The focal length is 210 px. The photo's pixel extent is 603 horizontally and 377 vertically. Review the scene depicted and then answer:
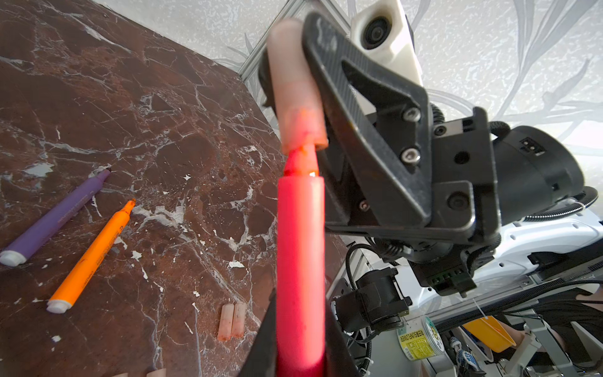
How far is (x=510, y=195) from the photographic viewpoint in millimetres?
142

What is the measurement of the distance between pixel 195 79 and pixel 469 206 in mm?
624

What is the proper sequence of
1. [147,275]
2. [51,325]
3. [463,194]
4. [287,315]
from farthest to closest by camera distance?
[147,275] → [51,325] → [463,194] → [287,315]

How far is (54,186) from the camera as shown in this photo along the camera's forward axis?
0.223 m

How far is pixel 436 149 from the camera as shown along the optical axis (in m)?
0.107

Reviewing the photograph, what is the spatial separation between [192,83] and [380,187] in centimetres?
57.4

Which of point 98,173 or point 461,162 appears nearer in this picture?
point 461,162

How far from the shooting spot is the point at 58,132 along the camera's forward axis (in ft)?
0.821

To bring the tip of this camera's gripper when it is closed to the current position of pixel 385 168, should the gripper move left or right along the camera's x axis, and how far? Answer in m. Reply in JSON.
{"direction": "right", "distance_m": 0.033}

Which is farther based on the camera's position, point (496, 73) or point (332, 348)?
point (496, 73)

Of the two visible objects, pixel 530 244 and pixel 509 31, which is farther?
pixel 509 31

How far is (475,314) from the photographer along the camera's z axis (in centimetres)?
58.3

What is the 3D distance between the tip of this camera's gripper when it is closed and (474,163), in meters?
0.100

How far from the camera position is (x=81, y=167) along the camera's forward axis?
0.249m

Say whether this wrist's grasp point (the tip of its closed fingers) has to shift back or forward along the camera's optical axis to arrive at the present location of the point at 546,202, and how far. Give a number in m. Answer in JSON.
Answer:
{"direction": "forward", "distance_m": 0.045}

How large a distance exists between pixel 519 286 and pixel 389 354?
36.5cm

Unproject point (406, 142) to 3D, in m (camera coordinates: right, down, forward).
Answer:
(0.047, -0.019, 0.095)

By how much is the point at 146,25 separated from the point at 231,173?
1.365 feet

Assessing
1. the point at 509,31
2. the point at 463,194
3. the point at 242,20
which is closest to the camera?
the point at 463,194

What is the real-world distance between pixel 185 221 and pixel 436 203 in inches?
12.50

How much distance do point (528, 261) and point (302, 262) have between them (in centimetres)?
40.9

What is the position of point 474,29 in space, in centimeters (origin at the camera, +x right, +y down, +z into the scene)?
(44.1, -37.5, 53.7)

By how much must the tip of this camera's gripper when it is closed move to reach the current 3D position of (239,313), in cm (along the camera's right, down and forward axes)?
(-8.2, 10.9, 19.2)

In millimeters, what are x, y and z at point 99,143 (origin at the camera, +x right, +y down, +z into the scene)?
(-265, -54, 279)

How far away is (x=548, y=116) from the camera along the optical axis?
0.502 m

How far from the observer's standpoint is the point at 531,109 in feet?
1.681

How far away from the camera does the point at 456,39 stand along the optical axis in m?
0.554
